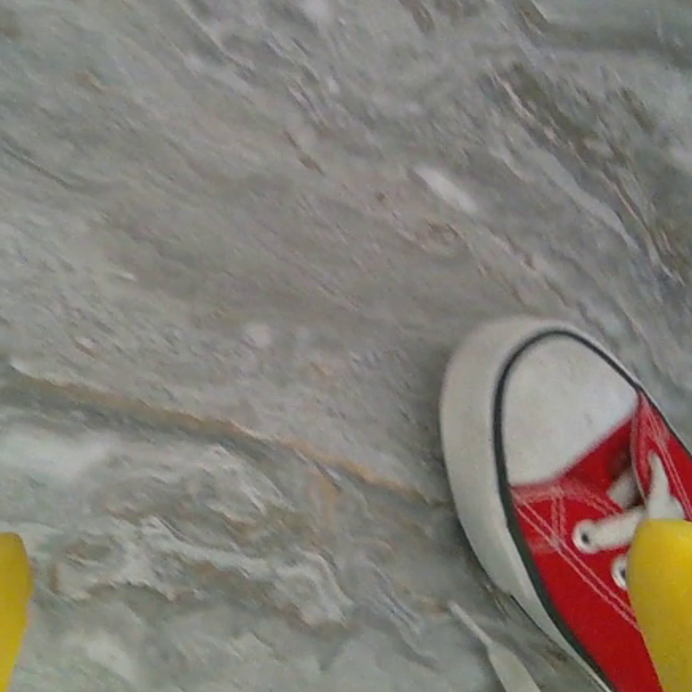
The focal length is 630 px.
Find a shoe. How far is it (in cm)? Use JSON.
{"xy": [563, 455], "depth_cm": 20.6}
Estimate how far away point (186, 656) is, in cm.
19.5
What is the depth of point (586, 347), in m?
0.22
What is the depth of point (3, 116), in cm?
24.1
